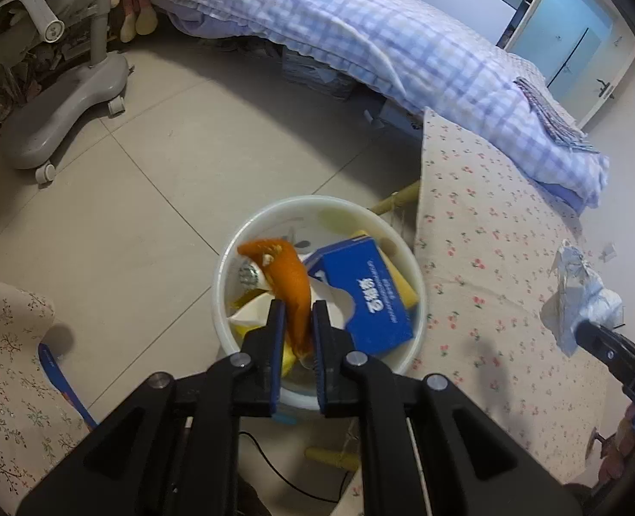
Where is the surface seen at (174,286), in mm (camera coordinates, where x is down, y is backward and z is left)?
(58, -460, 276)

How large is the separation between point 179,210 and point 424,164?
0.490 meters

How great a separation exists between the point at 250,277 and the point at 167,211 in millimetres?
399

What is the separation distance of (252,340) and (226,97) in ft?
2.790

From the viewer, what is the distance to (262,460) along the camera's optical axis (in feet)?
1.248

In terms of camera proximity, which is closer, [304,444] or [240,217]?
[304,444]

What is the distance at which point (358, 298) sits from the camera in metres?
0.197

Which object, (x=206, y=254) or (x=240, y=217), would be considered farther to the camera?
(x=240, y=217)

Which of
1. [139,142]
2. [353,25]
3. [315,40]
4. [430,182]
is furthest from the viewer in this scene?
[139,142]

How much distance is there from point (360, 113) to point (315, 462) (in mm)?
999

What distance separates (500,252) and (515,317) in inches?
3.26

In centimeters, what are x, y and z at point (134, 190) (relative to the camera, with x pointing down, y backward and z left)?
(-15.6, -50.3, 43.1)

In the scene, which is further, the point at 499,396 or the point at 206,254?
the point at 206,254

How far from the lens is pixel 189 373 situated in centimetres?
40.9

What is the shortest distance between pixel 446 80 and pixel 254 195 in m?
0.496

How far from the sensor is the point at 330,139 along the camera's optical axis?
0.720m

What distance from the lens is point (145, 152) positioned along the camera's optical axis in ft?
1.798

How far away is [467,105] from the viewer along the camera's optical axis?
397 mm

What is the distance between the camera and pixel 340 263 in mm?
211

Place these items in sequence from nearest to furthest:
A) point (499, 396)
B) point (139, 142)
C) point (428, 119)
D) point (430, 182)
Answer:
point (499, 396), point (430, 182), point (428, 119), point (139, 142)

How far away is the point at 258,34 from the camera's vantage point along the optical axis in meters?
0.541

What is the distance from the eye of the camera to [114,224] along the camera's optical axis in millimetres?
462

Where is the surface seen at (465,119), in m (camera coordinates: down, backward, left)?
(-0.266, -0.409, -0.298)
